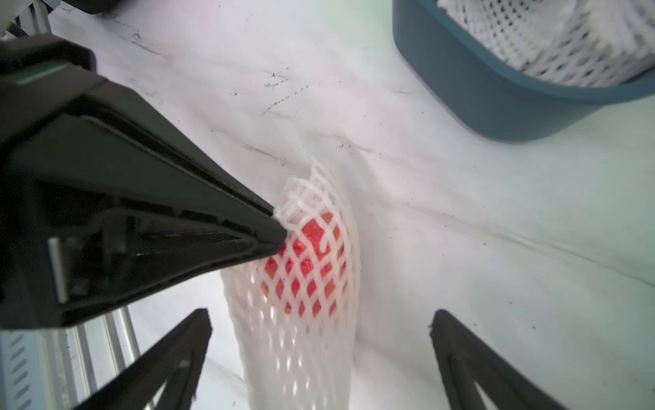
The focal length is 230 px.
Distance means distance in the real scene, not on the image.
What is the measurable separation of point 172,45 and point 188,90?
0.069m

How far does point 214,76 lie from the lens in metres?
0.235

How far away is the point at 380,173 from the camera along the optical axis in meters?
0.172

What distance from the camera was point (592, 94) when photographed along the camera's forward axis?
9.7 centimetres

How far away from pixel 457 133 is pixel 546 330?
0.403 feet

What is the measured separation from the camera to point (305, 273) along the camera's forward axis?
0.110 m

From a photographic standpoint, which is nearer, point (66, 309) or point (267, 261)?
point (66, 309)

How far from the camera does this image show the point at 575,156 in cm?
14.6

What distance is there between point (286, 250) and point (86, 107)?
0.080m

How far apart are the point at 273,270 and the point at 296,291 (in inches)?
0.58

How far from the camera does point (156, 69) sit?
0.257 meters

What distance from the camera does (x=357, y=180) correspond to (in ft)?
0.572

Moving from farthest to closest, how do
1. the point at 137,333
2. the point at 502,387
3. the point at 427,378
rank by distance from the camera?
1. the point at 137,333
2. the point at 427,378
3. the point at 502,387

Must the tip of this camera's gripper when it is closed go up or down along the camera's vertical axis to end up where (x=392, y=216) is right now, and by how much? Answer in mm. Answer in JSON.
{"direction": "up", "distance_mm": 38}

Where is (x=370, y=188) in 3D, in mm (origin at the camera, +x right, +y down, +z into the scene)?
(38, -6, 171)

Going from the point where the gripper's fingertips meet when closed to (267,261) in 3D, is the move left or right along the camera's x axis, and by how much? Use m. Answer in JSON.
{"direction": "left", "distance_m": 0.026}

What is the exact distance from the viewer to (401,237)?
15.8 cm

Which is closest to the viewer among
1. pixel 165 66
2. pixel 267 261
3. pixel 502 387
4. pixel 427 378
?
pixel 502 387

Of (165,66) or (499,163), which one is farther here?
(165,66)

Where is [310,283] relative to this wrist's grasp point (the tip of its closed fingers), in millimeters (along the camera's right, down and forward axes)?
(-5, -11, 16)

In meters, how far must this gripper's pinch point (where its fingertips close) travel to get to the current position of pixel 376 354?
0.076

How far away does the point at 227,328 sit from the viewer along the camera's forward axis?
0.171 meters

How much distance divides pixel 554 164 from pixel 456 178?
5.8 cm

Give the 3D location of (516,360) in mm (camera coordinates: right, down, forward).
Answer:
(112, 87, 131)

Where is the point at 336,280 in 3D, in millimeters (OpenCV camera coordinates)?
(8, 39, 114)

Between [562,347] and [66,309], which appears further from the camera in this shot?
[562,347]

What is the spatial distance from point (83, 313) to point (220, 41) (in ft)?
0.854
